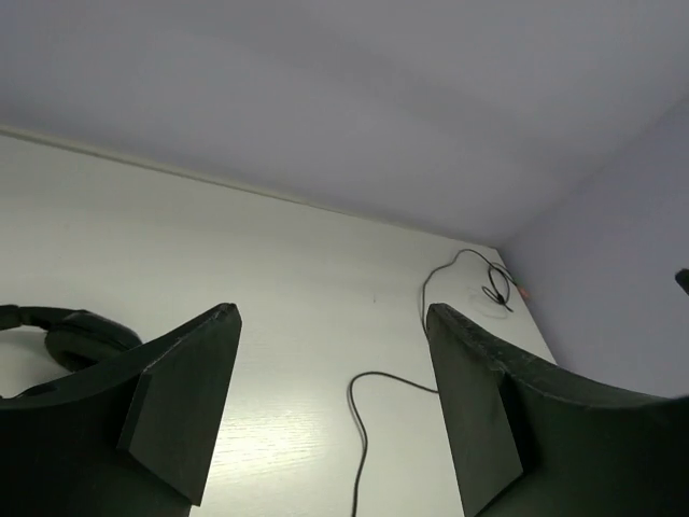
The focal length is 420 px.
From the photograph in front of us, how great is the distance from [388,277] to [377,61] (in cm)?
35.4

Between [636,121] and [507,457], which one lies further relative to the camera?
[636,121]

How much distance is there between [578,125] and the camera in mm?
794

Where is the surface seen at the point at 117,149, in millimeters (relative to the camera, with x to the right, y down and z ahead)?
(-332, -167, 603)

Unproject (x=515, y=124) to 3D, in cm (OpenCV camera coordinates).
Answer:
(30.2, -25.2, 75.4)

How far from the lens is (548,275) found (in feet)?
3.15

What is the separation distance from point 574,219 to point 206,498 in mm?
887

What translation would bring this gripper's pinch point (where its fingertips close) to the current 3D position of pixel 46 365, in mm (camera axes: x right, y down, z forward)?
(-286, 82, 254)

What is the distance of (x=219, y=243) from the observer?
1.985 ft

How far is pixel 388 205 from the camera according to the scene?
85.5 centimetres

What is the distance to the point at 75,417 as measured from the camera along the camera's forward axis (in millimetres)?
63

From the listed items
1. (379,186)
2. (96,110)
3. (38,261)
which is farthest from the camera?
(379,186)

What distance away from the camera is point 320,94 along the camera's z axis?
617mm

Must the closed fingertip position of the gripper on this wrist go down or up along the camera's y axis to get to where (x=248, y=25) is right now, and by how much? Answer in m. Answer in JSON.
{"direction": "up", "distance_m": 0.311}

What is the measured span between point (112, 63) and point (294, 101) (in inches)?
9.27

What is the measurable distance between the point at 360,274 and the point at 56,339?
0.45 meters

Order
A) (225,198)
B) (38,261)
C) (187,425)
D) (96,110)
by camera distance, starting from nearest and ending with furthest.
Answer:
(187,425) → (38,261) → (96,110) → (225,198)

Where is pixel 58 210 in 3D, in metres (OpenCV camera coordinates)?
(-0.349, -0.065, 0.504)

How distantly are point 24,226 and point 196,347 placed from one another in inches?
19.34

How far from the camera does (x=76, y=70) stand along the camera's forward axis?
1.666ft

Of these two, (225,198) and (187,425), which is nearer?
(187,425)

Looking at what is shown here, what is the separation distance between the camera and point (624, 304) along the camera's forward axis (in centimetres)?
81.9

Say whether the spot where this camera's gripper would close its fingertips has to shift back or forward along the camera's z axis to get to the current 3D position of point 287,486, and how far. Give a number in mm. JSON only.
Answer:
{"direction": "forward", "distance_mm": 306}

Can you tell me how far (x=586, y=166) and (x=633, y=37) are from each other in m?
0.29

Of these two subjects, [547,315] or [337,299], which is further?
[547,315]

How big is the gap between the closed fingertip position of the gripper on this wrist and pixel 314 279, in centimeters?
51.6

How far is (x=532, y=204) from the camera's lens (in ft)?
3.17
